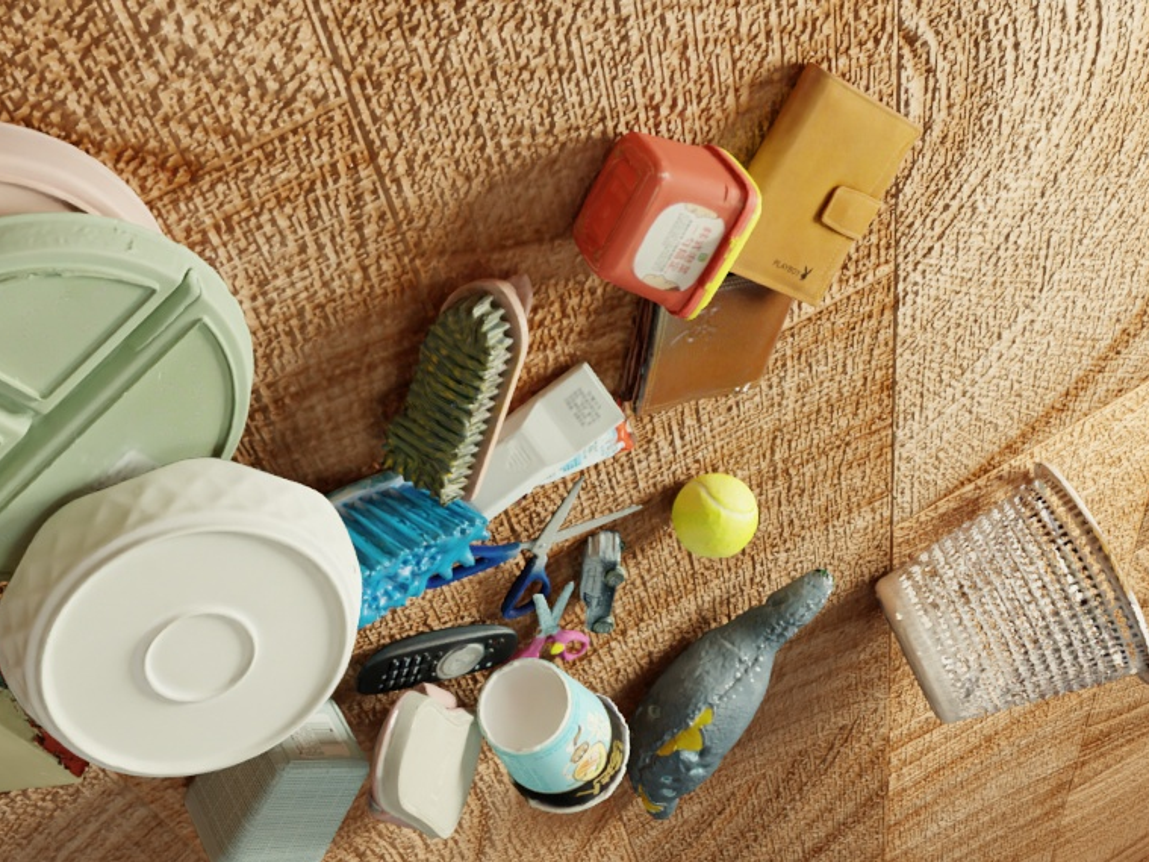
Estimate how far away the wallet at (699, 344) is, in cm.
94.0
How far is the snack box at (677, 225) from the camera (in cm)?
81.3
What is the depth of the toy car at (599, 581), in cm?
108.1
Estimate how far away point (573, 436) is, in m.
0.945
